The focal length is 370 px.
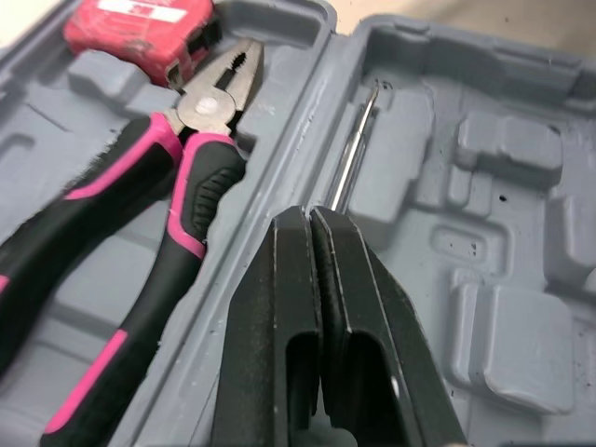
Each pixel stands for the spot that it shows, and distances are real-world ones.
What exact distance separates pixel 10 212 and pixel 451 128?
172 mm

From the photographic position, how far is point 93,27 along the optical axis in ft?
0.473

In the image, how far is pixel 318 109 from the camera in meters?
0.128

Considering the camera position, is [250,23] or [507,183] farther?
[250,23]

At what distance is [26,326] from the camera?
0.349 feet

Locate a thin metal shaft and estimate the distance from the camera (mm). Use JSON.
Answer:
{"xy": [354, 150], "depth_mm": 126}

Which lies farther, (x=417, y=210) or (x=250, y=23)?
(x=250, y=23)

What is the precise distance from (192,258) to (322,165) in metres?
0.054

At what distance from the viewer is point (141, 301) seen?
9.9 centimetres

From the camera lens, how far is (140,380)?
0.303 ft

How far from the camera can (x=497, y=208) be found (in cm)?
12.9

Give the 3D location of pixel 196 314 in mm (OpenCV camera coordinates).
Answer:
(-27, 24, 96)

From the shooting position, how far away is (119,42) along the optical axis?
0.141 m

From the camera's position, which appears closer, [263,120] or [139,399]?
[139,399]

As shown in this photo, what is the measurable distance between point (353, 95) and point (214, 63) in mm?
57

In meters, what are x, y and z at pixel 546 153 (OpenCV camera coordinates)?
(0.088, -0.025, 0.126)

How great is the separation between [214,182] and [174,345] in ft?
0.165

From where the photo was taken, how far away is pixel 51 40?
0.496 feet
